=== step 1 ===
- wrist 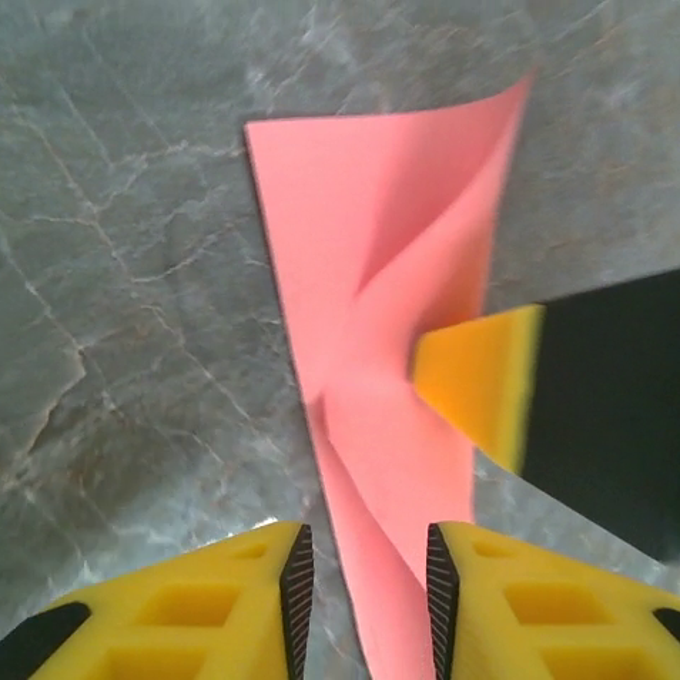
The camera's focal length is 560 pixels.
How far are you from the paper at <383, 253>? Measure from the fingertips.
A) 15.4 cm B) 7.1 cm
B

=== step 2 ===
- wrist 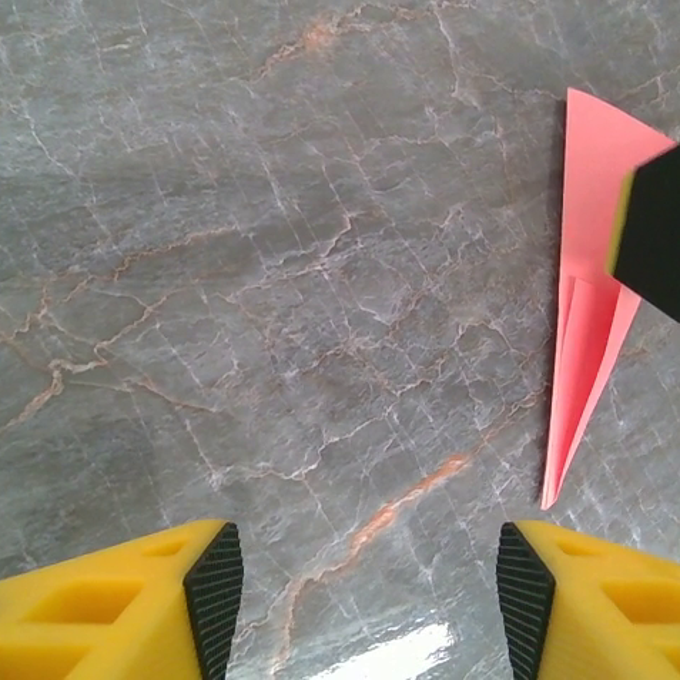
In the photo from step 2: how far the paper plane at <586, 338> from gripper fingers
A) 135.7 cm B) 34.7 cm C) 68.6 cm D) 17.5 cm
D

